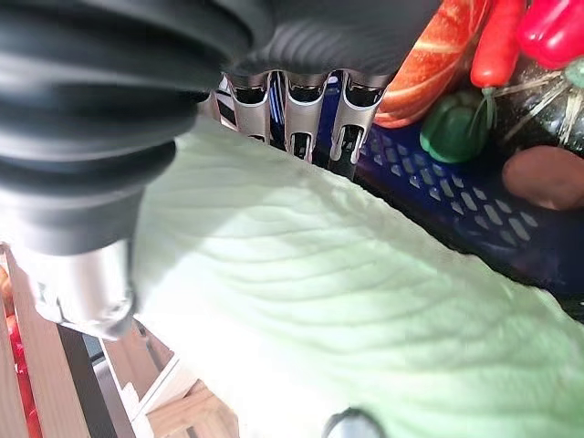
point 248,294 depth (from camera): 81 mm.
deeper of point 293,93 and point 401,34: Point 293,93.
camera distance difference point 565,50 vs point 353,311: 197 mm.
